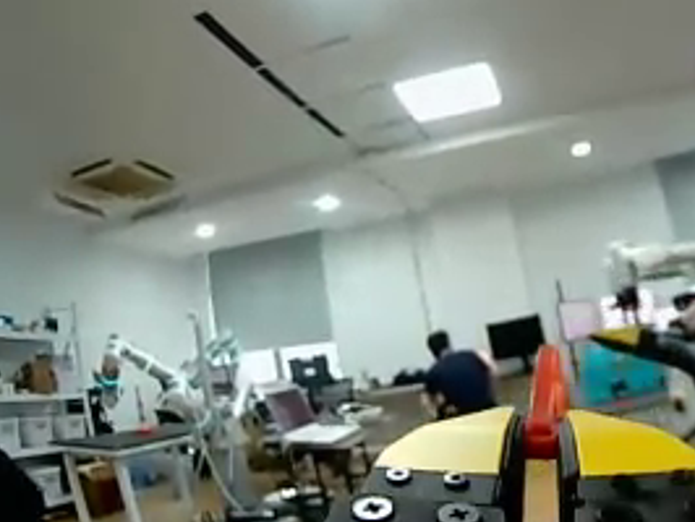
pixel (476, 254) or pixel (223, 244) farther away: Pixel (223, 244)
depth to pixel (327, 217): 5.38 m
pixel (121, 35) depth from viewpoint: 2.38 m
pixel (487, 317) camera range: 4.83 m
pixel (278, 176) distance from lens: 4.52 m
camera depth of pixel (87, 108): 3.01 m
